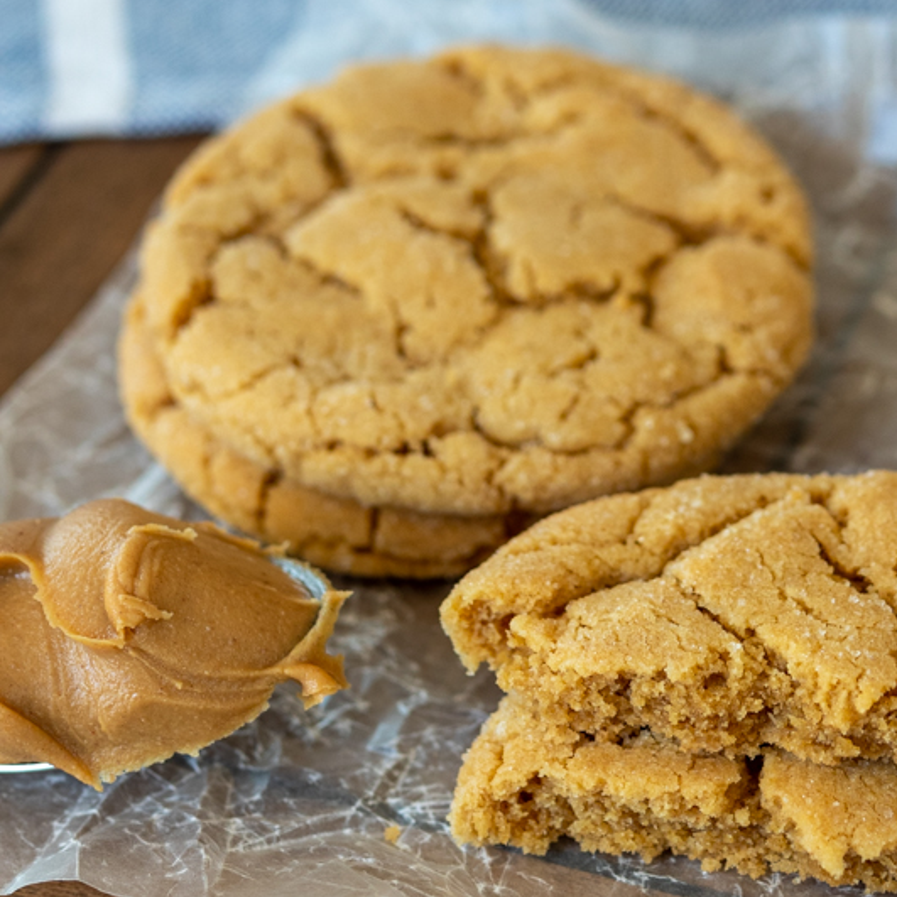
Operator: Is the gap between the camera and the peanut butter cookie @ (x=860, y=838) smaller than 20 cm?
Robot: Nope.
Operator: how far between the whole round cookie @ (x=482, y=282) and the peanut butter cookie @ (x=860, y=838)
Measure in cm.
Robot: 8.6 cm.
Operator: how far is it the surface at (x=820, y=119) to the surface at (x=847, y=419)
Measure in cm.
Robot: 5.4 cm.
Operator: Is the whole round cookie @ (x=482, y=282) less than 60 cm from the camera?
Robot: Yep.
